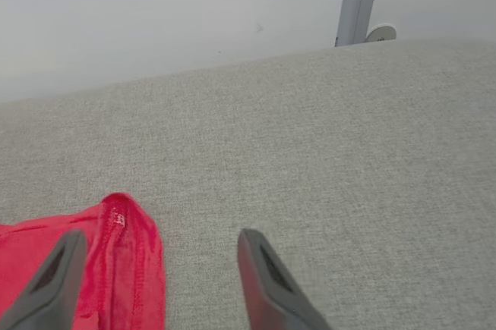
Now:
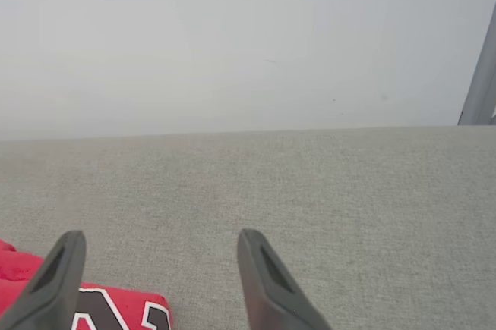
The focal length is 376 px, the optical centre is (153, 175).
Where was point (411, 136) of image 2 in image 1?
[289, 64]
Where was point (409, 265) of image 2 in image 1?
[298, 216]
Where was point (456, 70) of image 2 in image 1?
out of view
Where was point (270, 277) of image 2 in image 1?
on the gripper
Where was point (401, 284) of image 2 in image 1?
[292, 243]
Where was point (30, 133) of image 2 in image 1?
out of view
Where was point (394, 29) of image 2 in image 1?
out of view
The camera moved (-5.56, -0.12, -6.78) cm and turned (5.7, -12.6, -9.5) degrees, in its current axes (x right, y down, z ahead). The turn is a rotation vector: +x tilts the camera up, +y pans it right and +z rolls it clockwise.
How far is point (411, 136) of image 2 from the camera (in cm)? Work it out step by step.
In image 1: (289, 64)
Lens distortion: small
With the camera's turn undone = (289, 64) rotated by (-5.7, 12.6, 9.5) degrees = (403, 126)
Parallax in y = 126 - 136 = -10 px
Pixels from centre = 126 - 175 = -49 px
Depth = (focal length · move down - pixels from centre · move ahead) / parallax = (376 · (-0.12) - (-49) · (-6.78)) / (-10) = (-45.12 - 332.22) / (-10) = -377.34 / (-10) = 37.7 cm
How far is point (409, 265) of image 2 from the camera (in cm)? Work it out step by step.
In image 1: (298, 216)
Lens distortion: small
With the camera's turn undone = (298, 216) rotated by (-5.7, 12.6, 9.5) degrees = (394, 296)
Parallax in y = 296 - 265 = 31 px
Pixels from centre = 296 - 175 = 121 px
Depth = (focal length · move down - pixels from centre · move ahead) / parallax = (376 · (-0.12) - 121 · (-6.78)) / 31 = (-45.12 - (-820.38)) / 31 = 775.26 / 31 = 25.0 cm
